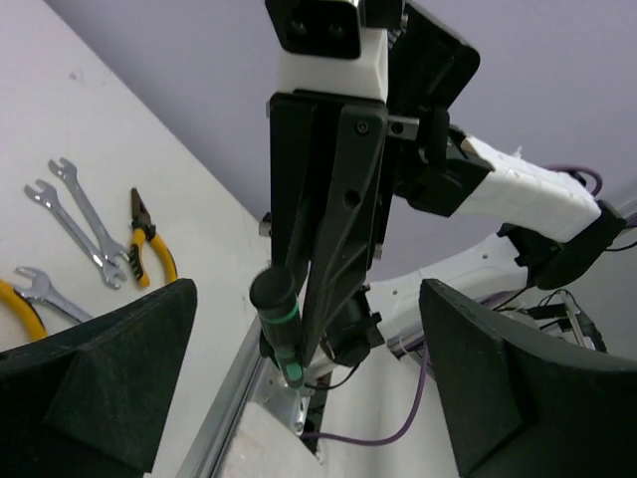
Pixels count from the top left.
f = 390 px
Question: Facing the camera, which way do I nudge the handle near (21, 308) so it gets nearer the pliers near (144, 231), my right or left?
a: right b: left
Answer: b

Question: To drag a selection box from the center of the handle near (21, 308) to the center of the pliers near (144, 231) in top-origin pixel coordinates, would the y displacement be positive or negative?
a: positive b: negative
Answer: b

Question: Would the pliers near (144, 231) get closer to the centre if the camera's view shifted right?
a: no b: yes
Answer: a

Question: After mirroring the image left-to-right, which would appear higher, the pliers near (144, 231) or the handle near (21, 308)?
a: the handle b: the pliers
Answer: b

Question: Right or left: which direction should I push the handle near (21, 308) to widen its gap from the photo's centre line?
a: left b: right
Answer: a

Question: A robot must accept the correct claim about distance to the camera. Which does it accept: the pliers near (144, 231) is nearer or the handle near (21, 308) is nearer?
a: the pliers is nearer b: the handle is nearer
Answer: b

